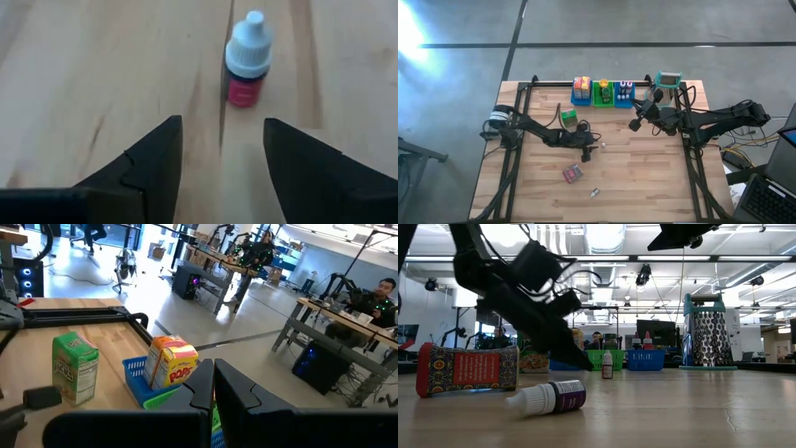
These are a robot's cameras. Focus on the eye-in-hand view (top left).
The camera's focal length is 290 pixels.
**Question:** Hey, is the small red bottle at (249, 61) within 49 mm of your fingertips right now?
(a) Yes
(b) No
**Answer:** a

